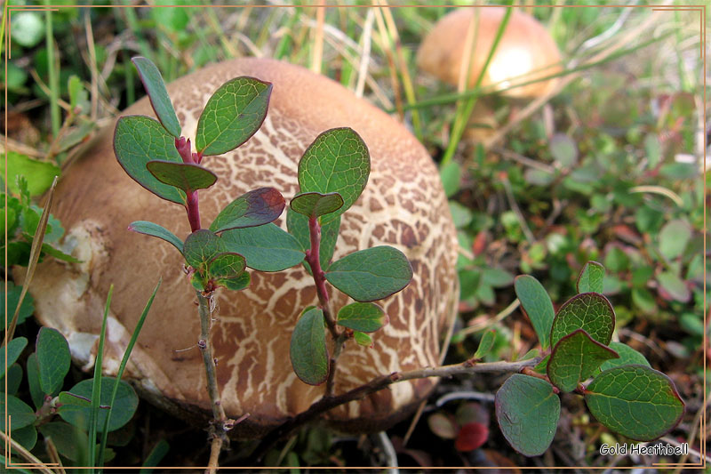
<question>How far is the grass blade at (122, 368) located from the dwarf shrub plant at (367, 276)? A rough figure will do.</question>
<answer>6 centimeters</answer>
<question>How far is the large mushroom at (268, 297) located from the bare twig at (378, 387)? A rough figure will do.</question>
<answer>4 centimeters</answer>
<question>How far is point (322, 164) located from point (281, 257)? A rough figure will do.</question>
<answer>2 centimeters</answer>
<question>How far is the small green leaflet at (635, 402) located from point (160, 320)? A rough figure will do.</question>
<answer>12 centimeters</answer>
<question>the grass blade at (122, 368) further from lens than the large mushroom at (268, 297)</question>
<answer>no</answer>
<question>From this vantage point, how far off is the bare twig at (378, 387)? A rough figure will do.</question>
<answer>18 centimeters</answer>
